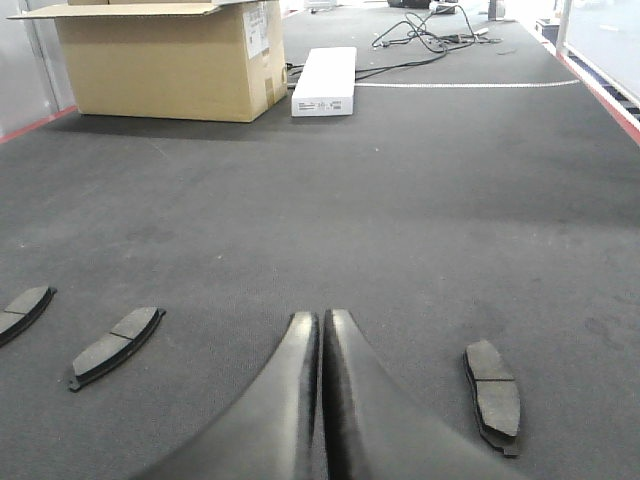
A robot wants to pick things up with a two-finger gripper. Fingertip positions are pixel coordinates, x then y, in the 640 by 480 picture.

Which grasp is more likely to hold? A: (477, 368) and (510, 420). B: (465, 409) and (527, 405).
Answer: B

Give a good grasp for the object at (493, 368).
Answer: [[458, 391], [527, 394]]

